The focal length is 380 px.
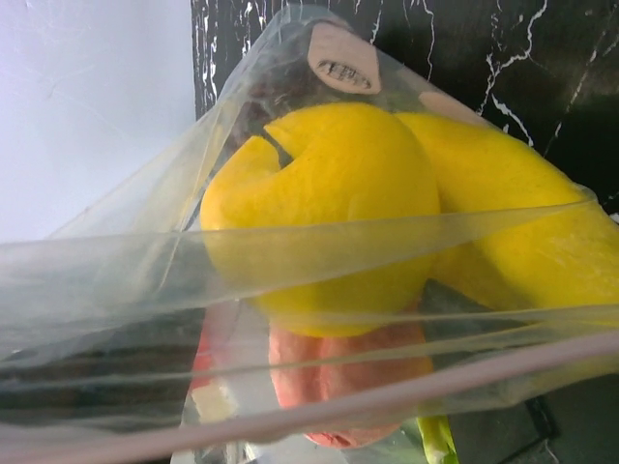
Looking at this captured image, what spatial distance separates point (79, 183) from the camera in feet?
2.263

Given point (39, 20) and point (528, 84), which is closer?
point (528, 84)

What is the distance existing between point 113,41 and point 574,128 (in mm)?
671

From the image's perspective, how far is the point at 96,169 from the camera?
0.692 m

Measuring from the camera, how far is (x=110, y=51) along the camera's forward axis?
0.606 meters

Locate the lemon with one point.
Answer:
(329, 193)

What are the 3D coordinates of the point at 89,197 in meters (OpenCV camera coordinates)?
(-0.424, -0.073, 0.712)

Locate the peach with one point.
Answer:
(338, 378)

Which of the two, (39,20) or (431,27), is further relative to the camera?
(39,20)

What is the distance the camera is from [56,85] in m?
0.595

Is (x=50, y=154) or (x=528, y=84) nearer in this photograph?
(x=528, y=84)

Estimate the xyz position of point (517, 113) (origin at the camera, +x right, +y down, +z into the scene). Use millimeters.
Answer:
(98, -59, 180)

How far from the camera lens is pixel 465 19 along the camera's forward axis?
19.4cm

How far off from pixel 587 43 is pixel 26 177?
777 millimetres

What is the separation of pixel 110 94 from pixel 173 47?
5.26 inches

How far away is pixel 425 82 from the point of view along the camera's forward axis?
215 millimetres

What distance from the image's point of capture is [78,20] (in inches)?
22.26

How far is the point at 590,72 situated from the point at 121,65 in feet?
2.216

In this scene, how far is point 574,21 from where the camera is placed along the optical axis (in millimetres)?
154
